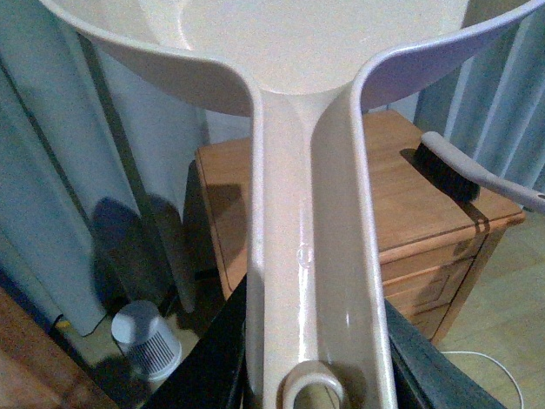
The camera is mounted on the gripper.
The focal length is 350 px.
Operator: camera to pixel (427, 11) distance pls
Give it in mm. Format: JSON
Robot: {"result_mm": 172}
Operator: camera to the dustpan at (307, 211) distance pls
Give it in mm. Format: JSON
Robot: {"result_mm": 101}
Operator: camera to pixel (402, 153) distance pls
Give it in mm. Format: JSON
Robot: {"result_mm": 694}
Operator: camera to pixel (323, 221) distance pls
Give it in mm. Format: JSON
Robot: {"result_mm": 96}
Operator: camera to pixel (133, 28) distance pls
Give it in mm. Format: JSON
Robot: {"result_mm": 172}
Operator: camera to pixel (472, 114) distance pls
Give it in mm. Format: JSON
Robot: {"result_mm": 884}
